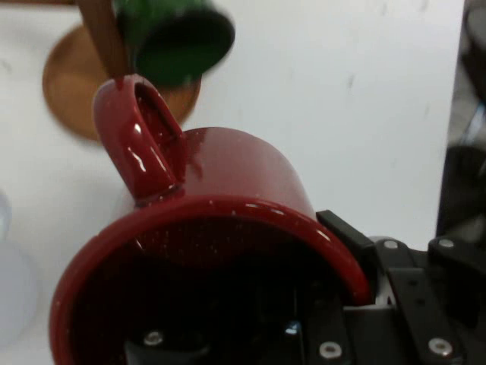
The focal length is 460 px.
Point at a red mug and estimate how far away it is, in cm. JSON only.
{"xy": [238, 211], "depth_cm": 12.1}
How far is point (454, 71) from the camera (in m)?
0.49
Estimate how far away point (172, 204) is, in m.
0.12
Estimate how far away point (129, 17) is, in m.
0.33
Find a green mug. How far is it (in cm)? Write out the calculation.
Pixel: (176, 39)
Endpoints: (124, 42), (232, 42)
Apparent size = 232 − 124 = 108 px
Real size ≈ 8.6 cm
Depth = focal length × real size ÷ apparent size = 460 × 8.6 ÷ 108 = 36.6 cm
